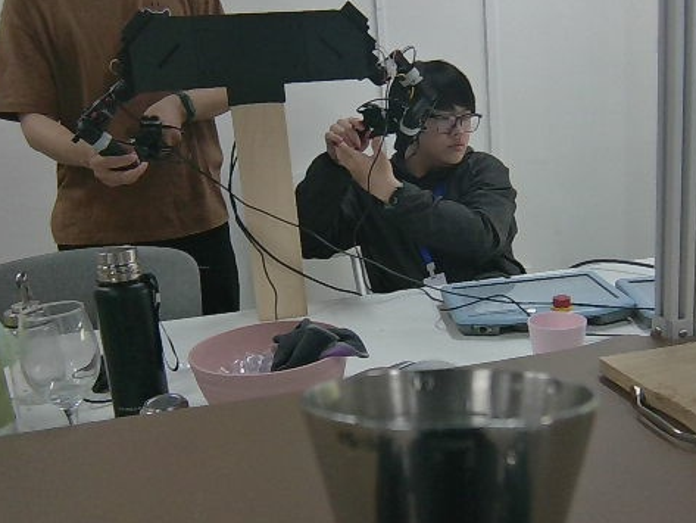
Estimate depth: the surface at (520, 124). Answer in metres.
2.76
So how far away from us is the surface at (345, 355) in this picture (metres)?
0.80
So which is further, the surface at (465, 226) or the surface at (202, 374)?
surface at (465, 226)
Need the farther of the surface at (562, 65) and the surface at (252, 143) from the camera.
surface at (562, 65)
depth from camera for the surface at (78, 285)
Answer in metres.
1.38
